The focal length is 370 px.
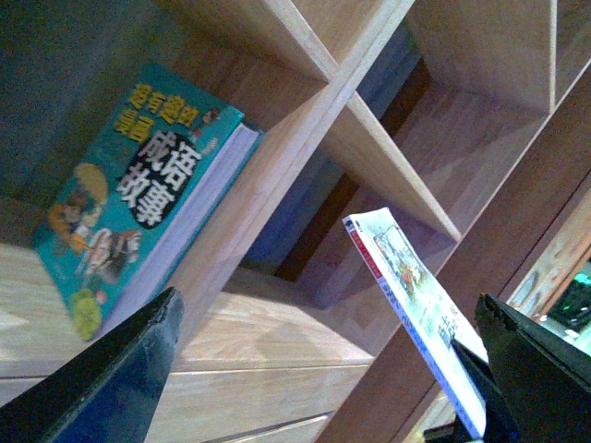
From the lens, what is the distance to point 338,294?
92.6 cm

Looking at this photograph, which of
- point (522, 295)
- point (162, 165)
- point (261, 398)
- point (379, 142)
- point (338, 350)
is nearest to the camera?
point (162, 165)

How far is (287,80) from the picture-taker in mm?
359

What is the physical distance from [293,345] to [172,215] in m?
0.39

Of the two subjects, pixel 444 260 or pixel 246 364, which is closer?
pixel 246 364

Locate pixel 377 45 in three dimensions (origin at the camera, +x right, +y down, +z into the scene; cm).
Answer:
(7.6, -16.6, 33.6)

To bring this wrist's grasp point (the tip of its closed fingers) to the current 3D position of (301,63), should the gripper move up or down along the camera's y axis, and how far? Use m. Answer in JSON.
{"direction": "up", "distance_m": 0.166}

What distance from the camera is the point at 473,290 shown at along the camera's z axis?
960 millimetres

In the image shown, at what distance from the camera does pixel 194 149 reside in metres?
0.33

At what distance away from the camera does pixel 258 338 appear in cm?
57.0

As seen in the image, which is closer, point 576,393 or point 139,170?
point 576,393

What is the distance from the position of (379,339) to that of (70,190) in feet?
2.29

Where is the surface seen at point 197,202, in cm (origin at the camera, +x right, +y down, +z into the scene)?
(-8.7, -2.1, 32.9)

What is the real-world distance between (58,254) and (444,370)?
0.38 metres

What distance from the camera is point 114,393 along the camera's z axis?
0.233ft

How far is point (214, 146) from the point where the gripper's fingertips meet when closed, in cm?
24.4

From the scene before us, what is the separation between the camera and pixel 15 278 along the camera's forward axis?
348mm

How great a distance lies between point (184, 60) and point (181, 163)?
213mm

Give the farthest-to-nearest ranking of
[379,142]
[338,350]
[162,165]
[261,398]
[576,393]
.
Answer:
1. [338,350]
2. [261,398]
3. [379,142]
4. [162,165]
5. [576,393]

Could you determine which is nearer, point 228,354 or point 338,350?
point 228,354

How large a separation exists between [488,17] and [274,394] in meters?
0.72

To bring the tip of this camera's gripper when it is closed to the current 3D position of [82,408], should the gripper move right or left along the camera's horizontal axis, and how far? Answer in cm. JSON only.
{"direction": "left", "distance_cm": 4.5}

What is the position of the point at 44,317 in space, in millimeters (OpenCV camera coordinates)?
(-224, 81, 327)

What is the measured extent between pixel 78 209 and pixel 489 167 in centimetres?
78.0

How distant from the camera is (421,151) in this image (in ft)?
2.88

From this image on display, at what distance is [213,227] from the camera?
35.2 cm

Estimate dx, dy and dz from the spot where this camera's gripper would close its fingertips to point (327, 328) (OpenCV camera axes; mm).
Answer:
(64, 207, 726)
